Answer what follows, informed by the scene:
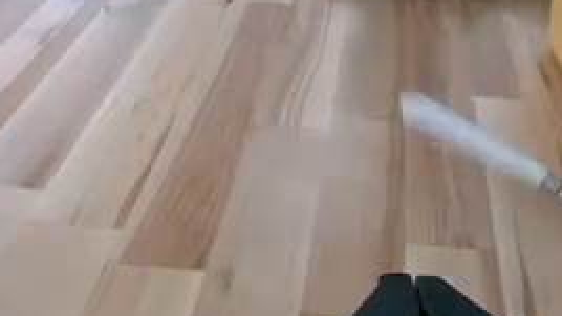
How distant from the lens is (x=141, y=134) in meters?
0.389

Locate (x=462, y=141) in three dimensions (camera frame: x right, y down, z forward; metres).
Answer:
(0.106, -0.010, 0.385)

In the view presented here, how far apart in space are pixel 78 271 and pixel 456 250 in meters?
0.170

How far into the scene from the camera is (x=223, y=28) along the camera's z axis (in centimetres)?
50.0

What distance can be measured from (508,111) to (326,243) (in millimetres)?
168

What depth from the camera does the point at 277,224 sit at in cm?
32.7

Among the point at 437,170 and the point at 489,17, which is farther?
the point at 489,17

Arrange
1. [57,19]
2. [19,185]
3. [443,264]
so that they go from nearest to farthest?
1. [443,264]
2. [19,185]
3. [57,19]

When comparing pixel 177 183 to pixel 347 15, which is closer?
pixel 177 183

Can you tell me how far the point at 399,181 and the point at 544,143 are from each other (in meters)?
0.099

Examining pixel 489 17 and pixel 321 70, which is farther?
pixel 489 17

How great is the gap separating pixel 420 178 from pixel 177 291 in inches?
5.60

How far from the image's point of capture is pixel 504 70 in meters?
0.457

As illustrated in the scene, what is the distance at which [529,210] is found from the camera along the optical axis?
1.101 ft

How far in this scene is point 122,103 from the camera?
41.5 centimetres

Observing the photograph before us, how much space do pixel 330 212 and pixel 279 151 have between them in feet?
0.187

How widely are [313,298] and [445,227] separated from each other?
0.080 meters

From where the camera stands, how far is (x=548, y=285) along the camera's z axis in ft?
0.961

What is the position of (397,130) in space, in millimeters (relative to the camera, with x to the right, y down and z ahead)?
(69, -16, 395)

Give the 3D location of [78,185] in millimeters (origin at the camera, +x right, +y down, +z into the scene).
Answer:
(-99, 14, 352)

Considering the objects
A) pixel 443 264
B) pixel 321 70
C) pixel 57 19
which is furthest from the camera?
pixel 57 19

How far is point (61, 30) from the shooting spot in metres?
0.491

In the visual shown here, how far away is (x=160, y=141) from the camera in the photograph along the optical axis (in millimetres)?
383
